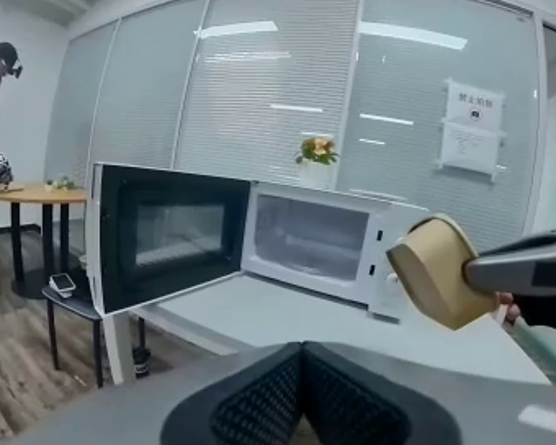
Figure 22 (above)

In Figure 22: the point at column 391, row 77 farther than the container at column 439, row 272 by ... 96.0 centimeters
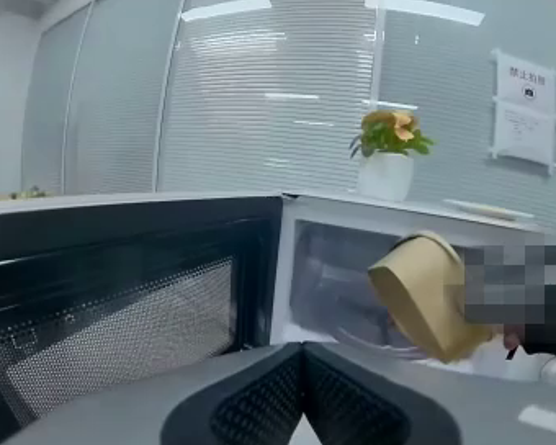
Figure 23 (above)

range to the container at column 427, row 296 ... 15.9 centimeters
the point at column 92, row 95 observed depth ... 144.5 centimeters
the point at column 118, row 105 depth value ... 136.5 centimeters
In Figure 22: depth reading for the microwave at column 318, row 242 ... 60.8 centimeters
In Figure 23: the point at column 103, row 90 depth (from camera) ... 140.2 centimeters
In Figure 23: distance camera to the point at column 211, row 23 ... 111.6 centimeters
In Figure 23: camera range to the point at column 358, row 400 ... 6.3 centimeters
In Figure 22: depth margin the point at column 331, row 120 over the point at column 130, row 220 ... 90.1 centimeters
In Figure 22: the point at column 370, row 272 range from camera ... 52.3 centimeters
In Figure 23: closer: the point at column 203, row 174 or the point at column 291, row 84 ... the point at column 291, row 84
